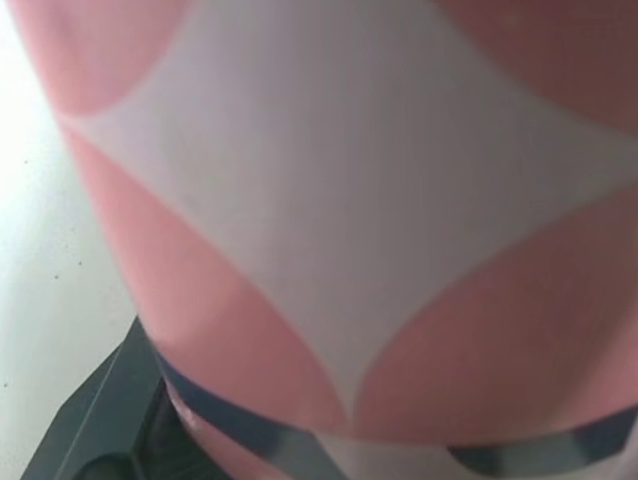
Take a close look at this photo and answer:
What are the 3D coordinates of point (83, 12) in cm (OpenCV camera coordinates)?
(-1.9, -1.8, 4.7)

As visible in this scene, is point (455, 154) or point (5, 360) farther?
point (5, 360)

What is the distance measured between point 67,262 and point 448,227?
0.11 metres

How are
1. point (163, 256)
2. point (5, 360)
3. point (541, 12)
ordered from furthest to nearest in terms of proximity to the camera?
1. point (5, 360)
2. point (163, 256)
3. point (541, 12)

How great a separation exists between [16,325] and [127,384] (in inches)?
3.16

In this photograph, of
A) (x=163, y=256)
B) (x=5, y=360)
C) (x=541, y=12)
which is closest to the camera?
(x=541, y=12)

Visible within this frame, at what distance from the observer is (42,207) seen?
143 mm

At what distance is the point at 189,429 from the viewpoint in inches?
2.51

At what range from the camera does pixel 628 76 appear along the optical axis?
0.04 meters

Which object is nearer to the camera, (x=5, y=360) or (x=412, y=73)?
(x=412, y=73)

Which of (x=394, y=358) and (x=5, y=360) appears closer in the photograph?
(x=394, y=358)

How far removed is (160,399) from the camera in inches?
2.50

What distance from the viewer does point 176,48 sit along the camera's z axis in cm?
4.4

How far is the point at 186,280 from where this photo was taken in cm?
5.7

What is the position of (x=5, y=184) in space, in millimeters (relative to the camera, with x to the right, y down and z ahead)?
(-79, -14, 149)

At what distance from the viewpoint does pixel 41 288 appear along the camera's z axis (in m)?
0.13

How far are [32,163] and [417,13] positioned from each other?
0.14m

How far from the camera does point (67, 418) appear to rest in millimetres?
63

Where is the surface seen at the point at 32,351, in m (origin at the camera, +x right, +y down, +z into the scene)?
(-0.062, 0.024, 0.127)

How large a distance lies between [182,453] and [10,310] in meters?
0.09

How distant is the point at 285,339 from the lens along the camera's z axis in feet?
0.18

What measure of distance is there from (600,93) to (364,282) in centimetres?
2.4

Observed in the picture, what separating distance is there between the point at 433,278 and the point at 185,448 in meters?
0.04
